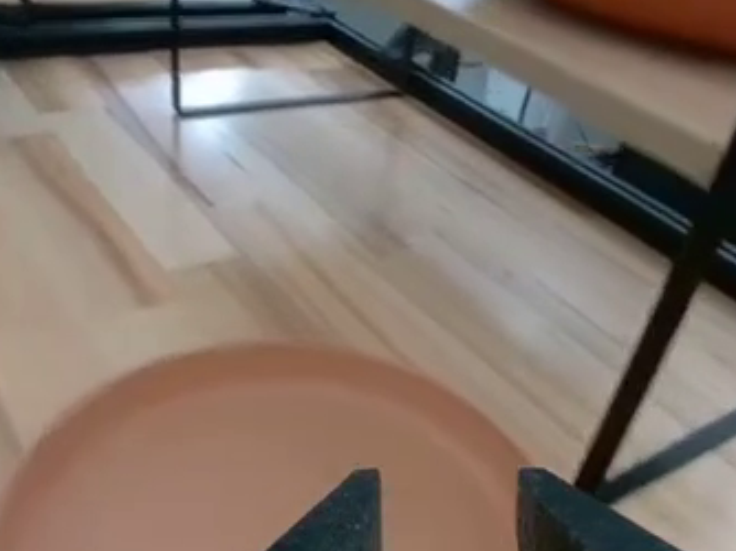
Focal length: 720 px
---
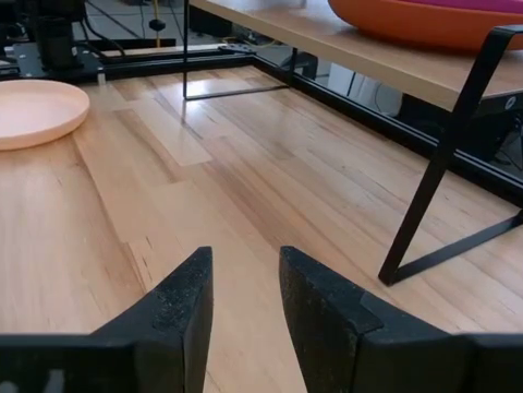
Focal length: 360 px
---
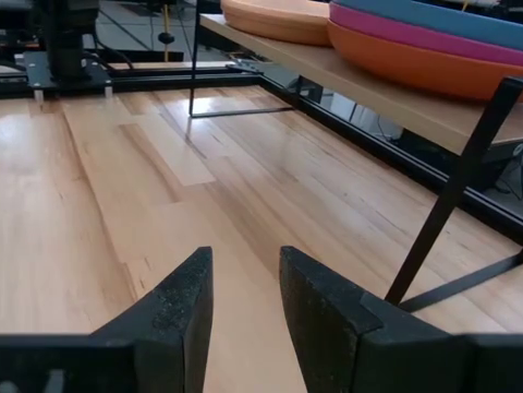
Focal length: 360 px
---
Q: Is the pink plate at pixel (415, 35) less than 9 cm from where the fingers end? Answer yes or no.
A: no
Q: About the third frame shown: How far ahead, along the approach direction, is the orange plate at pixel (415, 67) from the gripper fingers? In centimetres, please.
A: 16 cm
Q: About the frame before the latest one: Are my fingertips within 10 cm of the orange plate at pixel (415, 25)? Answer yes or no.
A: no
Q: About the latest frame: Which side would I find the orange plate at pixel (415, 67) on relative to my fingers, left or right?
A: right
